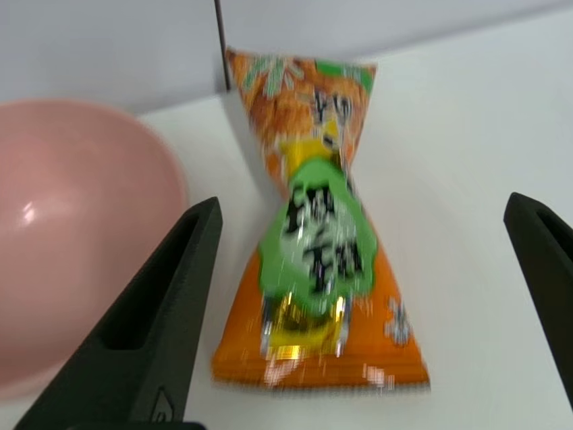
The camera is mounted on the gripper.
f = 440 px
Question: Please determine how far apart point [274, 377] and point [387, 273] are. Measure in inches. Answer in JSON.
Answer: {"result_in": 3.3}

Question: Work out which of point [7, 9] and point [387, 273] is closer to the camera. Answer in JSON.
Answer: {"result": "point [387, 273]"}

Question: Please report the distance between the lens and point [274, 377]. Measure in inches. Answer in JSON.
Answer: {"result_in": 8.6}

